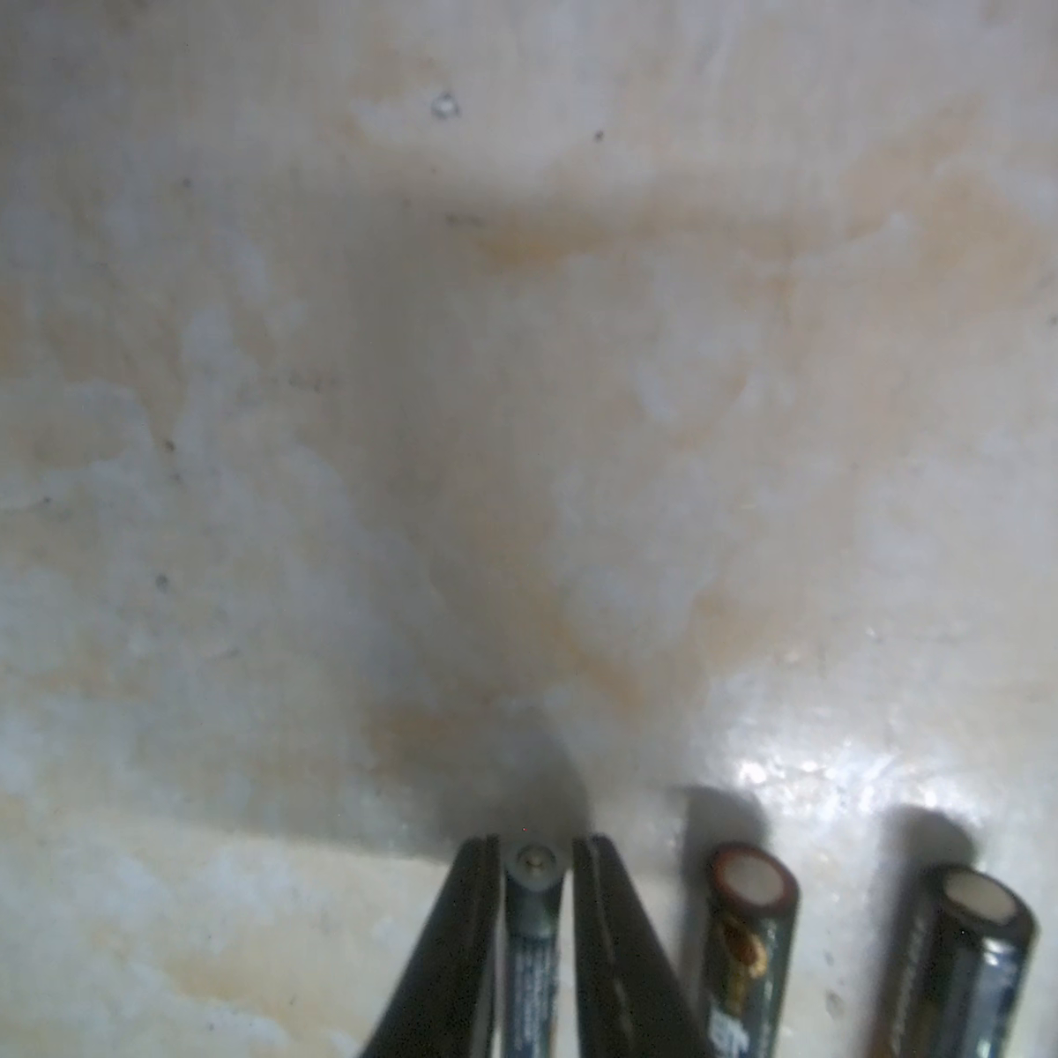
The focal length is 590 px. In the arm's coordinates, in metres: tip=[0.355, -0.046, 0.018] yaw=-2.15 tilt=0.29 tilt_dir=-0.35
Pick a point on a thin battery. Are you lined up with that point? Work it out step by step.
Thin battery: pixel (532, 926)
Spot straight below the gripper: (553, 864)
Offset right in the image: about -0.003 m
Offset up in the image: about -0.007 m
Image right, in the arm's axes = (cos(yaw), sin(yaw)) = (cos(-2.15), sin(-2.15)) = (-0.547, -0.837)
Image up, in the arm's axes = (-sin(yaw), cos(yaw)) = (0.837, -0.547)
Move = offset right * image right + offset up * image up = -0.003 * (-0.547, -0.837) + (-0.007) * (0.837, -0.547) = (-0.004, 0.006) m
Target = tip + move = (0.355, -0.046) + (-0.004, 0.006) = (0.351, -0.040) m
Length of the move = sqrt((-0.004)^2 + 0.006^2) = 0.007 m
Lined up (within 0.02 m)? 0.007 < 0.02, so yes
